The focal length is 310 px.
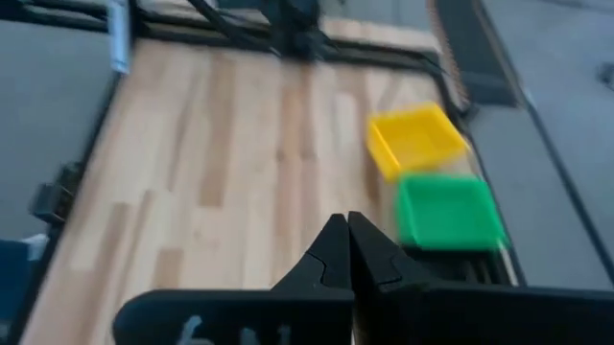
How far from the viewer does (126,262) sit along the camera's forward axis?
47.4cm

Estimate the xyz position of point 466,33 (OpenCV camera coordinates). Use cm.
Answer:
(127.0, -115.2, 253.0)

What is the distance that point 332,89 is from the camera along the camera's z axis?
73.6 cm

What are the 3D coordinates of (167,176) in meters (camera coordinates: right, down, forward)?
(-0.258, 0.006, 0.554)

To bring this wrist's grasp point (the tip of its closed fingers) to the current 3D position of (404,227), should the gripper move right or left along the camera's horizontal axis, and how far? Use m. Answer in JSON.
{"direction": "right", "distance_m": 0.133}

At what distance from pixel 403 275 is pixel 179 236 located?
509 mm

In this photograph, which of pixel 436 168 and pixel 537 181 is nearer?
pixel 436 168

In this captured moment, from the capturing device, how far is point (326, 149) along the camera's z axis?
64.7cm

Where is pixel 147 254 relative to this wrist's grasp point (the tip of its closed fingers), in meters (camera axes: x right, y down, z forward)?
(-0.269, 0.109, 0.375)

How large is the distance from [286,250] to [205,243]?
5.23 inches

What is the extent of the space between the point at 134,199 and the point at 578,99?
118.51 inches

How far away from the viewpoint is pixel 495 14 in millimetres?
2744

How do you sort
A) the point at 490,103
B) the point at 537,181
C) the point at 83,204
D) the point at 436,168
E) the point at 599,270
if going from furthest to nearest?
the point at 490,103
the point at 537,181
the point at 599,270
the point at 436,168
the point at 83,204

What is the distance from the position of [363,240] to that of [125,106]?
0.671 m

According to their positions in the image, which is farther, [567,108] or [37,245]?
[567,108]

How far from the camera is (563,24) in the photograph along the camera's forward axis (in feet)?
9.400

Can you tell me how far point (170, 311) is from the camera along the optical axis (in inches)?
1.39

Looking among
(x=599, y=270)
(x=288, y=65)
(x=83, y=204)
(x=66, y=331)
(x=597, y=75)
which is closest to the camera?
(x=66, y=331)

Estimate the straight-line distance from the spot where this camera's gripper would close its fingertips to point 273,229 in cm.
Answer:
44.5

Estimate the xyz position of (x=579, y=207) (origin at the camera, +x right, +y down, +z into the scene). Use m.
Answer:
(1.569, 0.200, 1.802)

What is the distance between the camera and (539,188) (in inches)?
71.78

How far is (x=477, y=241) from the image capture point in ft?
1.547

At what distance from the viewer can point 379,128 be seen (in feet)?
1.954

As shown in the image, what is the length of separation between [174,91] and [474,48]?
8.257ft

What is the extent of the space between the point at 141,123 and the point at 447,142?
0.593 meters

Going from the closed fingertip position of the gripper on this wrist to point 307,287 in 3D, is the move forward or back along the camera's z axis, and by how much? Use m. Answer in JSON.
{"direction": "back", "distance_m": 0.050}

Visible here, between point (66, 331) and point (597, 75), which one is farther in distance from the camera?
point (597, 75)
